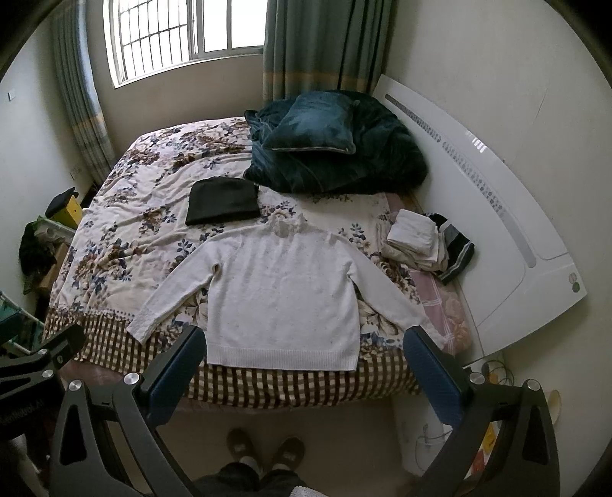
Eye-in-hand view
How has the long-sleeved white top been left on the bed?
Laid out flat, sleeves spread
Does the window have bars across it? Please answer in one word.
Yes
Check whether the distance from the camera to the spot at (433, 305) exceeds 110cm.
No.
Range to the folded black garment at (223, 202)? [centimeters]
Its depth is about 88.4cm.
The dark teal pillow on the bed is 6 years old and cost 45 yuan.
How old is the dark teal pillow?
The dark teal pillow is 6 years old.
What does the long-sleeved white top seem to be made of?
It seems to be made of a soft knitted fabric.
